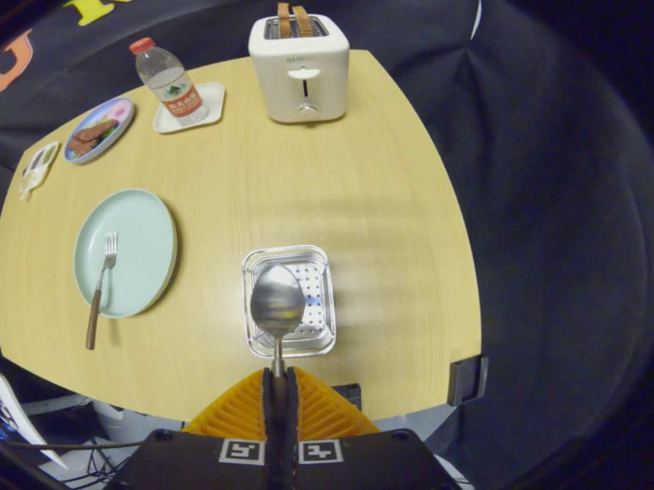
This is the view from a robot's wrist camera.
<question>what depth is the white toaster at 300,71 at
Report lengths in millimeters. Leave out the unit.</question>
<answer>250</answer>
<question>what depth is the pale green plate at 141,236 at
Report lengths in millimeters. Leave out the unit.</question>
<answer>309</answer>
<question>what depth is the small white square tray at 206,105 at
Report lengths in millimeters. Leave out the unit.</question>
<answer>369</answer>
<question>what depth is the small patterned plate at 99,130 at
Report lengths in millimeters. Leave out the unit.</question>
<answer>328</answer>
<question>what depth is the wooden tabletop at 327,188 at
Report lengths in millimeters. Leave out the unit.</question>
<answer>354</answer>
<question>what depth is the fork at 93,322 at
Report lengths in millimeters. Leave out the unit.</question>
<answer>227</answer>
